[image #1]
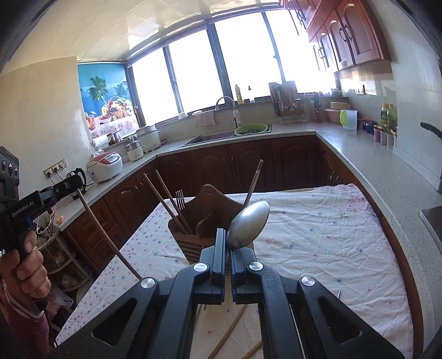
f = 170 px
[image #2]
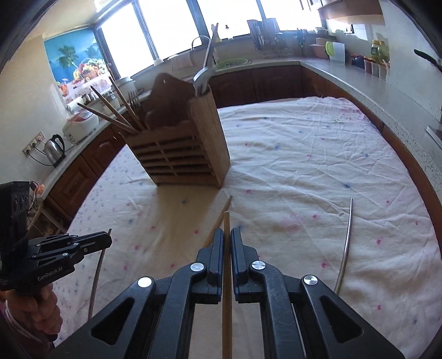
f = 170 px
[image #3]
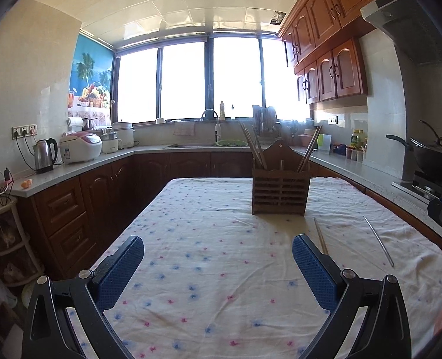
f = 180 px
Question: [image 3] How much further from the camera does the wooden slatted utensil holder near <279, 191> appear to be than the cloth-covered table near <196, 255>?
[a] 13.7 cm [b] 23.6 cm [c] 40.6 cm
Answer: [a]

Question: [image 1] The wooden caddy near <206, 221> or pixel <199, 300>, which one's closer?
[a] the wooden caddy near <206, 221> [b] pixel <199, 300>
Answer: [b]

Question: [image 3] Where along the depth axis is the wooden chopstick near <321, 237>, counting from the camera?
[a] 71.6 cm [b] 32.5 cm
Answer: [b]

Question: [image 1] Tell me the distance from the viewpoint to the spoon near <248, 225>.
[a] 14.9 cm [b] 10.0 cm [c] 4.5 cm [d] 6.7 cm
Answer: [b]

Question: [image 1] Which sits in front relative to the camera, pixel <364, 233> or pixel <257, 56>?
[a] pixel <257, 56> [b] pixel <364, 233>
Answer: [b]

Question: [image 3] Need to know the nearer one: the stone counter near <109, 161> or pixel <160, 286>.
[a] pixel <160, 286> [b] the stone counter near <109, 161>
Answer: [a]

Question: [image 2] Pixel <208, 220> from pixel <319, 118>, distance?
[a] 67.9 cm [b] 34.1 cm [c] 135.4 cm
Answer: [b]

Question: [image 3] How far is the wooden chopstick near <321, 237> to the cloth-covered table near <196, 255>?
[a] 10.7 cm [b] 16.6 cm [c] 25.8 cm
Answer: [c]

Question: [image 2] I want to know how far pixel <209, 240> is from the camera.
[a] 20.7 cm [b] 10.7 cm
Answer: [a]

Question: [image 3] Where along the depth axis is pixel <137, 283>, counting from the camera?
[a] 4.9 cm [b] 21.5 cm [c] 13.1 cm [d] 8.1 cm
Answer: [b]

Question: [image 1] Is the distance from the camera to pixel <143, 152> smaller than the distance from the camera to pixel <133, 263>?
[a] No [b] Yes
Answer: [a]

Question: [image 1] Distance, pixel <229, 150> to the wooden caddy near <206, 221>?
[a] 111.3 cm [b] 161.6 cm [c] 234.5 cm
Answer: [a]

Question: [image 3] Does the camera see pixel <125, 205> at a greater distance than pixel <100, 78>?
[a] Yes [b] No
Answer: [b]

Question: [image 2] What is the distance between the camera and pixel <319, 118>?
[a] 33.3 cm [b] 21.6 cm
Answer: [a]

